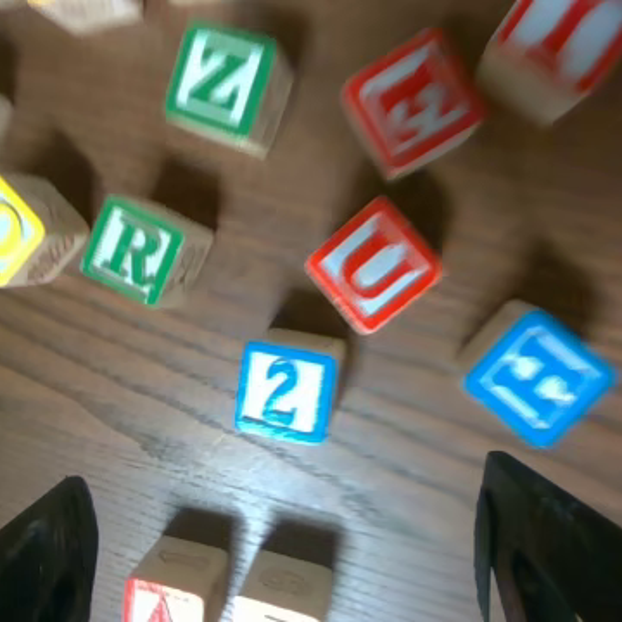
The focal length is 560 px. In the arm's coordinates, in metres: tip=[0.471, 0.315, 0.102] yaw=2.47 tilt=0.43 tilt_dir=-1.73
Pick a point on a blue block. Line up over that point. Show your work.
Blue block: at (289, 374)
Where the gripper would land: (328, 407)
Offset right in the image: about -0.012 m
Offset up in the image: about 0.010 m
Image right, in the arm's axes = (cos(yaw), sin(yaw)) = (cos(2.47), sin(2.47)) = (-0.783, 0.622)
Image up, in the arm's axes = (-sin(yaw), cos(yaw)) = (-0.622, -0.783)
Move = offset right * image right + offset up * image up = -0.012 * (-0.783, 0.622) + 0.010 * (-0.622, -0.783) = (0.003, -0.015) m
New position = tip + move = (0.471, 0.315) + (0.003, -0.015) = (0.474, 0.300) m
Length of the move = sqrt(0.003^2 + (-0.015)^2) = 0.015 m
Lined up before moving (within 0.02 m)? 0.015 < 0.02, so yes
